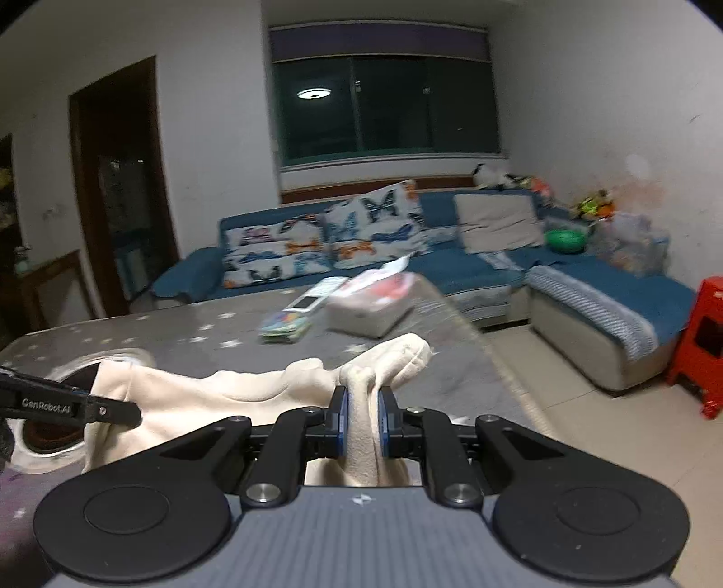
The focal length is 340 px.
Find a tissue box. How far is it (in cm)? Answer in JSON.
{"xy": [370, 311], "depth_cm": 43.1}
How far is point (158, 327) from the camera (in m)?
0.560
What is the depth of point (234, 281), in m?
1.742
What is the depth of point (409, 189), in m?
1.985
